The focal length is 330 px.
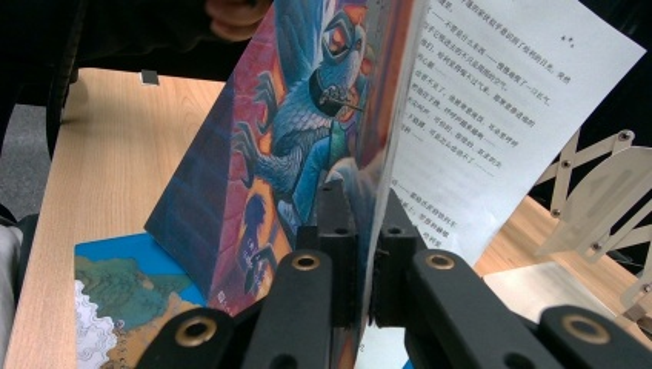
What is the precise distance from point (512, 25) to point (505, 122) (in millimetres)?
42

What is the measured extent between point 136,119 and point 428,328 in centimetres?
40.5

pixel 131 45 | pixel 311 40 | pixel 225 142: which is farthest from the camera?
pixel 131 45

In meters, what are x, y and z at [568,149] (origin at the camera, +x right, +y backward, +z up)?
(0.279, -0.380, 0.041)

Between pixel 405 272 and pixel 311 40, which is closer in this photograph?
pixel 405 272

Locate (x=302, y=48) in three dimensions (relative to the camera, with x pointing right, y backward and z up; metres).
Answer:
(-0.009, -0.138, 0.057)

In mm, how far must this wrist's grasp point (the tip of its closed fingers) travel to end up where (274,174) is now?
63

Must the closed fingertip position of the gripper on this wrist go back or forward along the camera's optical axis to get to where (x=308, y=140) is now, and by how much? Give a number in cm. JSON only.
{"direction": "forward", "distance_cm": 3.2}

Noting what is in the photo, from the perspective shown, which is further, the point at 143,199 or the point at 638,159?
the point at 638,159

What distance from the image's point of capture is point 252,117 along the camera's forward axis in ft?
0.551

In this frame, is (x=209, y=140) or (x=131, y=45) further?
(x=131, y=45)

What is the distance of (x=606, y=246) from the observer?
351 millimetres

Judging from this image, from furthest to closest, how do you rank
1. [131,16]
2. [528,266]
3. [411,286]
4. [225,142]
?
[528,266], [131,16], [225,142], [411,286]

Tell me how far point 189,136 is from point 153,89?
122mm

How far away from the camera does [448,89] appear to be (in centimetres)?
15.0

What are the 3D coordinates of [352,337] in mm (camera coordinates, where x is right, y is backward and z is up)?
(7, -85, -39)

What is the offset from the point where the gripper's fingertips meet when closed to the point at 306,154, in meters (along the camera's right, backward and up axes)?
(-0.017, -0.033, 0.022)

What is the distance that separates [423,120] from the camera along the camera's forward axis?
15.1 cm

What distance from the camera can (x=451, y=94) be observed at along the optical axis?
0.494 feet

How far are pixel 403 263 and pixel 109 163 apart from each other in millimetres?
317

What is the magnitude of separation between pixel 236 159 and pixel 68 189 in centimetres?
18.5

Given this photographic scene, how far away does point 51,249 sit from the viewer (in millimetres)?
223

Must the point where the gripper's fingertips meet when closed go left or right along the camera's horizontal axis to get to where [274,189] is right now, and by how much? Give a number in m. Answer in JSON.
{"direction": "left", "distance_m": 0.034}

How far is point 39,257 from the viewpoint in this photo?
8.53 inches

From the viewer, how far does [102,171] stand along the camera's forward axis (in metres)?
0.297

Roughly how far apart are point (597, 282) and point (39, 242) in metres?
0.533

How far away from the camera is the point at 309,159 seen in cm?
14.4
